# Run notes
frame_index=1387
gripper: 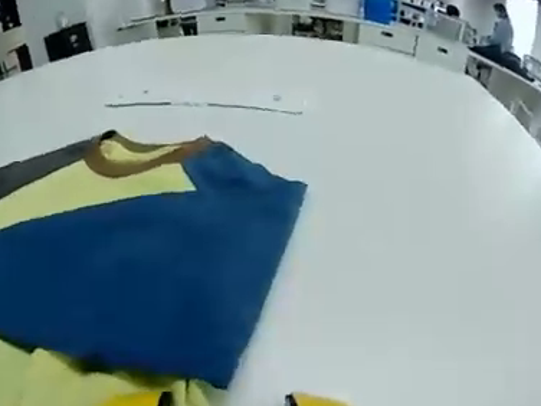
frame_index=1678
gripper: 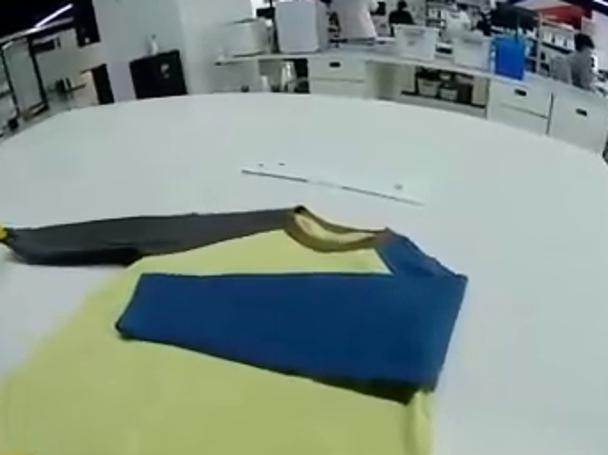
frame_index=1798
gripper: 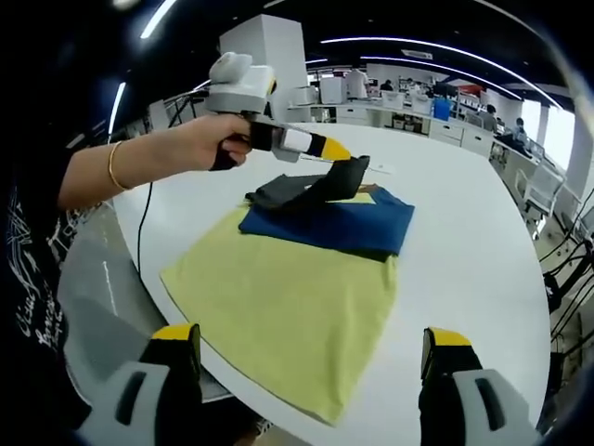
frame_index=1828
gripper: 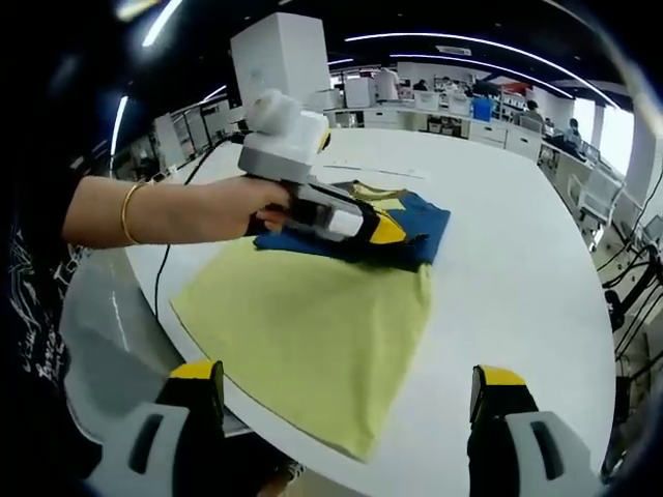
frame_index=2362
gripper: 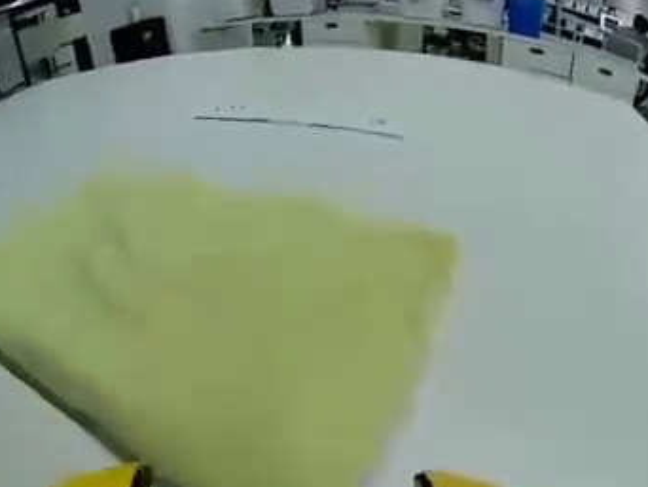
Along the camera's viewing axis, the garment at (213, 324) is 8 in out.
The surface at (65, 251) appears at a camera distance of 10 in.
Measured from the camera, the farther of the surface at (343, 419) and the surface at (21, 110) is the surface at (21, 110).
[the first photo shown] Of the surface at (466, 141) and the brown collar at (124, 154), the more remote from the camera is the surface at (466, 141).
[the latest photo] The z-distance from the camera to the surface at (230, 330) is 8 in.
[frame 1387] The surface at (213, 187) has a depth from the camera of 9 in.
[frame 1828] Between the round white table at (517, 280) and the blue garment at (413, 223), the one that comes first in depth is the round white table.
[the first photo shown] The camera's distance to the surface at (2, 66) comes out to 141 in.
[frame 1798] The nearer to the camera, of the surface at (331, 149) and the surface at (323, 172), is the surface at (331, 149).
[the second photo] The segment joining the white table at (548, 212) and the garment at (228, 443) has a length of 22 in.
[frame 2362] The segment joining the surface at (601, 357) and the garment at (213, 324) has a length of 9 in.
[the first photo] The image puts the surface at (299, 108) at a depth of 14 in.
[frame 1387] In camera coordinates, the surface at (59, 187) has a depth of 9 in.
